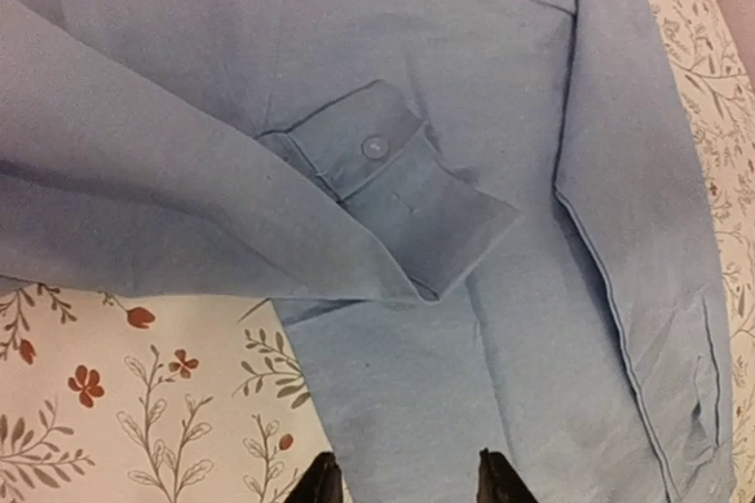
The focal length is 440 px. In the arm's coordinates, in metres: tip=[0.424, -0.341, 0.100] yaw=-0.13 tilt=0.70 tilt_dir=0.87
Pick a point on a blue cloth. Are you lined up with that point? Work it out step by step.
Blue cloth: at (423, 144)
Going straight down, the gripper lands at: (318, 393)
Error right in the image ~ 0.051 m
Error up in the image ~ 0.119 m
Image right, in the arm's axes = (cos(yaw), sin(yaw)) = (cos(-0.13), sin(-0.13)) = (0.992, -0.130)
Image up, in the arm's axes = (-sin(yaw), cos(yaw)) = (0.130, 0.992)
Move = error right * image right + error up * image up = 0.051 * (0.992, -0.130) + 0.119 * (0.130, 0.992) = (0.066, 0.111) m
New position = tip + move = (0.424, -0.341) + (0.066, 0.111) = (0.490, -0.230) m
Length of the move = sqrt(0.066**2 + 0.111**2) = 0.129 m
Lined up (within 0.02 m)? 0.129 >= 0.02, so no
